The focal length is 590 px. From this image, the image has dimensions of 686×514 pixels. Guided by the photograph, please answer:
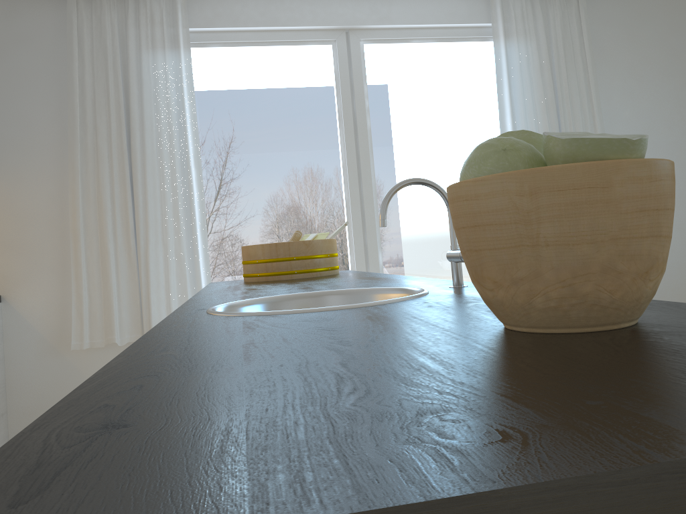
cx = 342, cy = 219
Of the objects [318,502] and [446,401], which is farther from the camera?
[446,401]

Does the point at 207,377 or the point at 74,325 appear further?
the point at 74,325

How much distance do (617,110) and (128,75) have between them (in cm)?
319

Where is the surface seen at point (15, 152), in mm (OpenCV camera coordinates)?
(-1871, -386, 3390)

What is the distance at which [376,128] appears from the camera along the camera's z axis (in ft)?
12.7

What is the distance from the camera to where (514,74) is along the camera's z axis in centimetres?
390

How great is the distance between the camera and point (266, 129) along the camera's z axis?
12.3ft

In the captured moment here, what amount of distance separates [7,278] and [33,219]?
35cm

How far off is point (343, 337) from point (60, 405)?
0.90 feet

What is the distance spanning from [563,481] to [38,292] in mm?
3645

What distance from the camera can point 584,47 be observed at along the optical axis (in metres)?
4.00

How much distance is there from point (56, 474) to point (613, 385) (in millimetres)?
286

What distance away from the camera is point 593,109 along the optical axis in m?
3.97

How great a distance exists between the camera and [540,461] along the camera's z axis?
23 centimetres

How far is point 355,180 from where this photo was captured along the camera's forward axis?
3782 millimetres

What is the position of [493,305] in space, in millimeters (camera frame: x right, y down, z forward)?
(140, 80, 550)

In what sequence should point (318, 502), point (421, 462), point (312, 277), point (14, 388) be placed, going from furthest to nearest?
1. point (14, 388)
2. point (312, 277)
3. point (421, 462)
4. point (318, 502)

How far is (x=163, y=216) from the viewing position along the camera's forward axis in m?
3.41

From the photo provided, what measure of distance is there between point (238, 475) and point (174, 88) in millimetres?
3540

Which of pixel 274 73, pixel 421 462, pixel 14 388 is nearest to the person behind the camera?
pixel 421 462

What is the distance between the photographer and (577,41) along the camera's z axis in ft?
13.1

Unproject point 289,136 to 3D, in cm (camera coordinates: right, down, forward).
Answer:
(-34, -53, 376)

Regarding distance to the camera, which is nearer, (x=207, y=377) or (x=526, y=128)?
(x=207, y=377)
